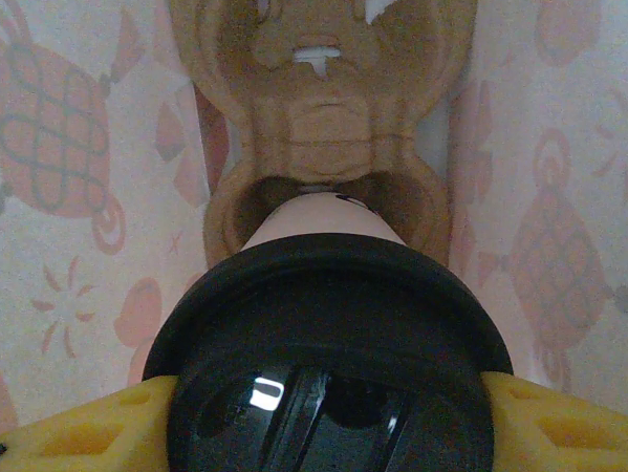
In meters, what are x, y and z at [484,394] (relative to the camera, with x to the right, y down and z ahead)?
(0.030, 0.028, 0.071)

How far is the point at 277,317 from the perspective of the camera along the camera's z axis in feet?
0.24

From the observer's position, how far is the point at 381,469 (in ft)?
0.25

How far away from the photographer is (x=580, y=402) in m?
0.07

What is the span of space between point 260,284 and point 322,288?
0.01 meters

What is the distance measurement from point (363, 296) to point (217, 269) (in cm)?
3.0

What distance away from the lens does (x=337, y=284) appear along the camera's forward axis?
0.258 ft

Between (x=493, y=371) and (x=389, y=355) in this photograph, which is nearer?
(x=389, y=355)

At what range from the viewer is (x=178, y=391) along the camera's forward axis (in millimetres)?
72

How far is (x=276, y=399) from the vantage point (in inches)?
2.82

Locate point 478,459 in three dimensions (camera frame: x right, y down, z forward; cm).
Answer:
(3.1, 4.2, 7.5)

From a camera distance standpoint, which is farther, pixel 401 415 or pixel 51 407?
pixel 51 407

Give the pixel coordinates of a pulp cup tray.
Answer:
(322, 128)

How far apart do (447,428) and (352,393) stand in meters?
0.02

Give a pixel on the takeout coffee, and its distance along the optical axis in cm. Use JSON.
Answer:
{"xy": [327, 389], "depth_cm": 7.0}

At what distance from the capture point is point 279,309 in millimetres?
74

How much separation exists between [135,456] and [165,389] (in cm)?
1.9

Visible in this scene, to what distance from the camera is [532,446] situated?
0.06 m

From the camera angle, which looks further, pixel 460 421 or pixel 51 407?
pixel 51 407
